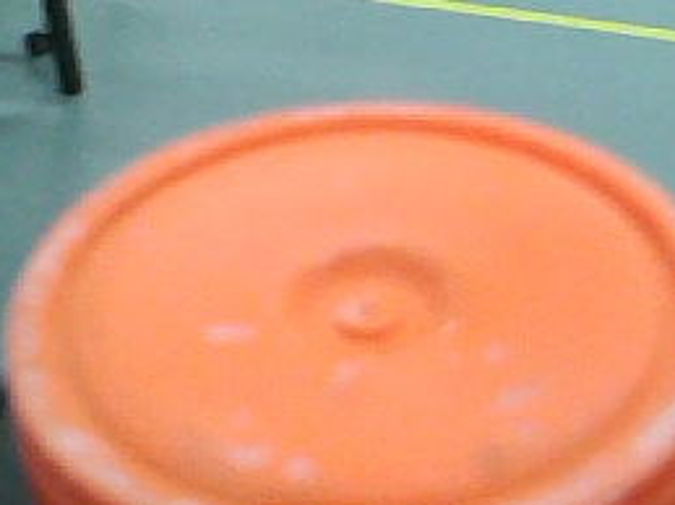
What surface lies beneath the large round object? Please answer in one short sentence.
The large round object is above a smooth, grey-green surface.

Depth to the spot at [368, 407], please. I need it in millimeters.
~74 mm.

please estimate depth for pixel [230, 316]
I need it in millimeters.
~80 mm.

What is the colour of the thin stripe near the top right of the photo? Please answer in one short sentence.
The stripe is yellow-green.

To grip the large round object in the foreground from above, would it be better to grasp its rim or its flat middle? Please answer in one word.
Rim

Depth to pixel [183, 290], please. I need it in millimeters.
~82 mm.

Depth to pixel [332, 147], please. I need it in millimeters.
~90 mm.

